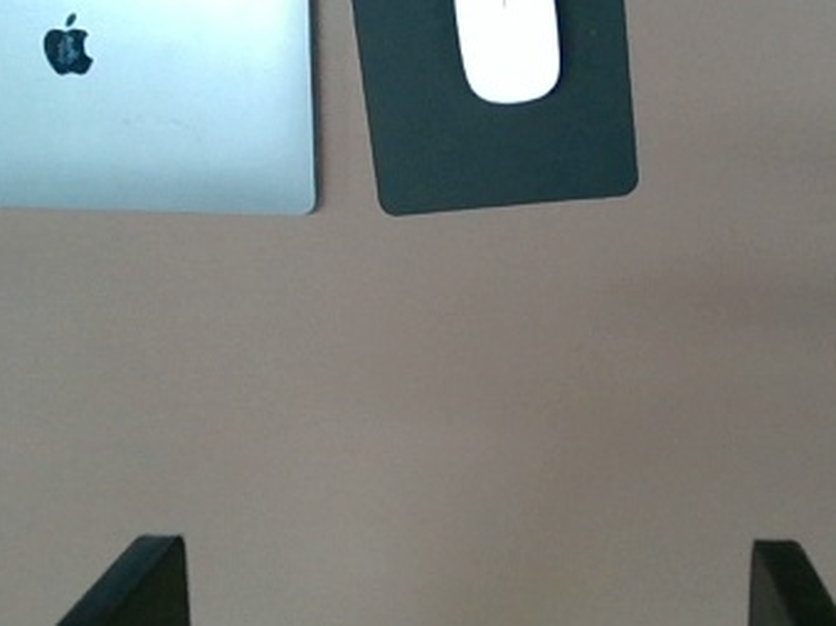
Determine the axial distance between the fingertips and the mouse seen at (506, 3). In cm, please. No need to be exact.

Around 41 cm.

